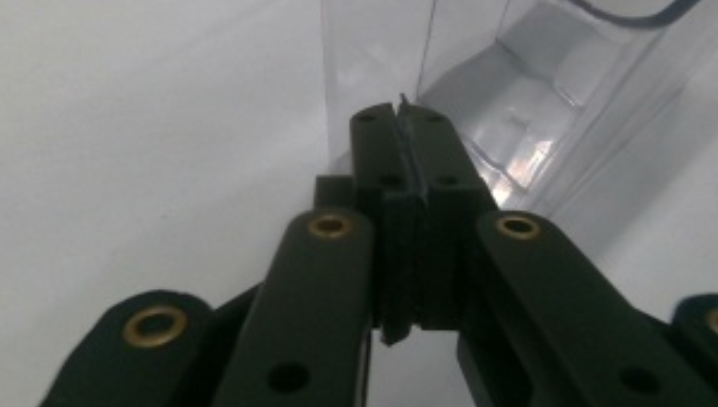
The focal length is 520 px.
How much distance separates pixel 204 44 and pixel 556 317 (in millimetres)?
166

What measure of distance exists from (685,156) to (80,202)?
19.4 cm

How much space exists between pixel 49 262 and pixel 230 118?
0.07m

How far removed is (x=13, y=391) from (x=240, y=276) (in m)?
0.06

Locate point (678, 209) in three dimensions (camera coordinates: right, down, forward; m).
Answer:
(0.100, 0.002, 0.161)

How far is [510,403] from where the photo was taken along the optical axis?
7.5 cm

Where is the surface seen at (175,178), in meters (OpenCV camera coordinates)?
(-0.058, -0.008, 0.163)

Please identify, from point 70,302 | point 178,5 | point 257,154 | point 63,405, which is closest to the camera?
point 63,405

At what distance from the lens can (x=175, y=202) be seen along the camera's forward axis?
0.523ft

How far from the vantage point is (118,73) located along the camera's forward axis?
18.3cm

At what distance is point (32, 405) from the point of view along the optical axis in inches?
5.16

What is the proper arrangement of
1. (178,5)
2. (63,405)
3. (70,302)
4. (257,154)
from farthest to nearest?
(178,5) → (257,154) → (70,302) → (63,405)

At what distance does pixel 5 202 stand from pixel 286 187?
0.09m

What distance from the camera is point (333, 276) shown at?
0.229ft

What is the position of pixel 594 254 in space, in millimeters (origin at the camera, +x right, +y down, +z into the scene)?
(70, 15, 154)

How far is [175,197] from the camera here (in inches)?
6.30

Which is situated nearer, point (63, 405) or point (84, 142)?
point (63, 405)

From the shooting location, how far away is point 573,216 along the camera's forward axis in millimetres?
160

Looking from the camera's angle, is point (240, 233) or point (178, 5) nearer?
point (240, 233)

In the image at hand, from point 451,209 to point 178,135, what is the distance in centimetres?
11.5

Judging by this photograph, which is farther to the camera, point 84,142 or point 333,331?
point 84,142

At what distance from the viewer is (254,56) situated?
7.35 inches

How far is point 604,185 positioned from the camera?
0.541 feet
